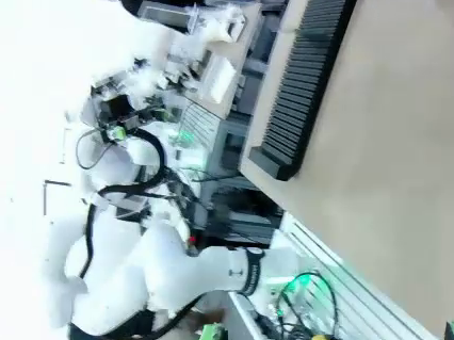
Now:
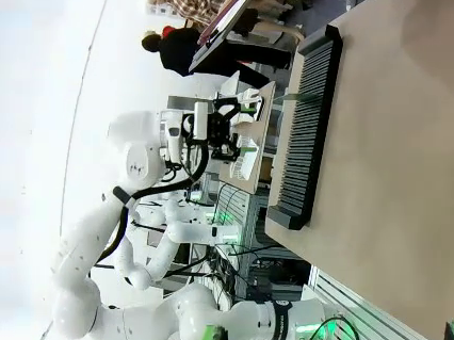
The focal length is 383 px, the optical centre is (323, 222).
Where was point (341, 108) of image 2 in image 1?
[352, 55]
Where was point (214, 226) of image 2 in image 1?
[178, 149]
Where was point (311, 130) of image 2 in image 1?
[313, 72]
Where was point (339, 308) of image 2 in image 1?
[315, 263]
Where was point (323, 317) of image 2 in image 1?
[296, 268]
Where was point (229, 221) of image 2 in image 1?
[193, 143]
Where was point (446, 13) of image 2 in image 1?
out of view
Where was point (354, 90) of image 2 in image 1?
[371, 39]
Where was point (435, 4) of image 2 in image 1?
out of view
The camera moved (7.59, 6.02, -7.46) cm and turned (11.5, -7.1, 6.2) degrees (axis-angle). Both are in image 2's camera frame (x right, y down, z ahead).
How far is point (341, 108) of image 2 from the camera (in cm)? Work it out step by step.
Same point in image 1: (352, 55)
Lens distortion: too large to triangulate
Depth by eye ~ 79.0 cm
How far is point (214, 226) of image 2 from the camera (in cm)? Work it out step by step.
Same point in image 1: (178, 149)
Lens distortion: too large to triangulate
Depth by eye ~ 205.5 cm
